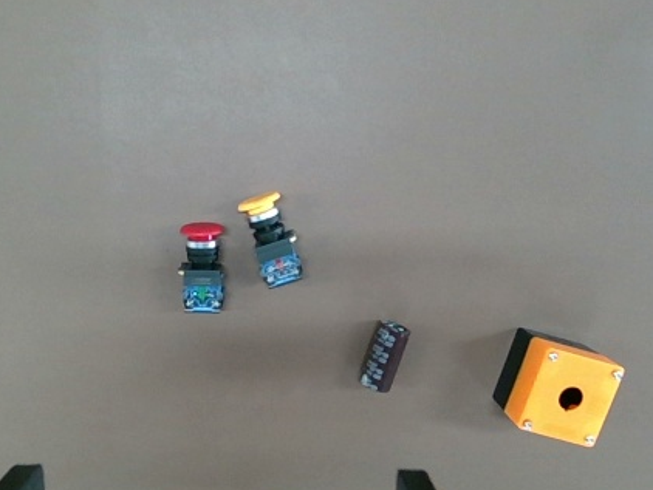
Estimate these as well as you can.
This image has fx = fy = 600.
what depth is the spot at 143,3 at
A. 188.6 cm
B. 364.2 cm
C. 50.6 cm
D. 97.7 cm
C

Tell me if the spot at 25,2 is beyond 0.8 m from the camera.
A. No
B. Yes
A

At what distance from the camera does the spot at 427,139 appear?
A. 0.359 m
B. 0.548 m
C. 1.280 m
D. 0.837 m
B

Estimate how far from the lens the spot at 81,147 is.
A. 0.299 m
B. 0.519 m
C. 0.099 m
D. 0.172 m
B

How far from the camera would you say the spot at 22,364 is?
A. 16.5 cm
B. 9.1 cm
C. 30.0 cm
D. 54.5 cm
D

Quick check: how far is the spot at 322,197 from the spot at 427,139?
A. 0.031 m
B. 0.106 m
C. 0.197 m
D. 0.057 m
B

